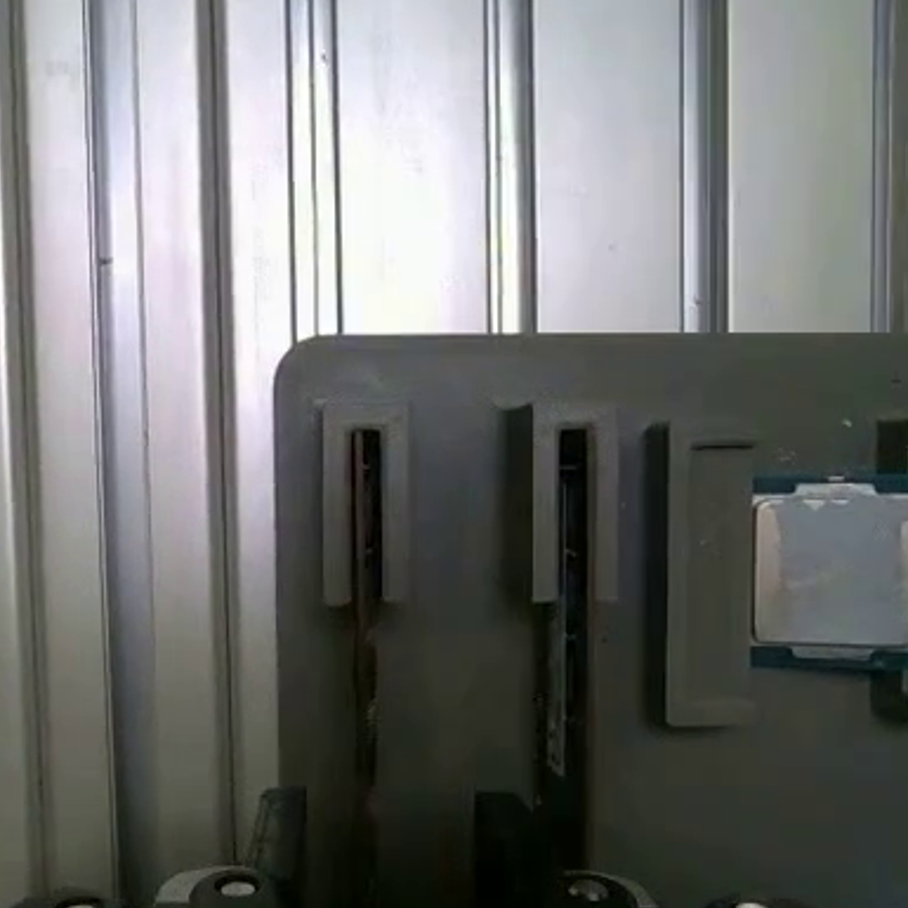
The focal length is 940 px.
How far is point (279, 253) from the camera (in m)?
0.186
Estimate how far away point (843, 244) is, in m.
0.188
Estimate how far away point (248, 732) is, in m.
0.191
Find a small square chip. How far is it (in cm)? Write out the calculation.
Position in the image: (847, 545)
Edges: (847, 477), (847, 668)
Size in the image = 668 - 477 = 191 px
Actual size ≈ 3.7 cm
Depth = focal length · actual size / size in the image = 940 · 3.7 / 191 = 18.2 cm
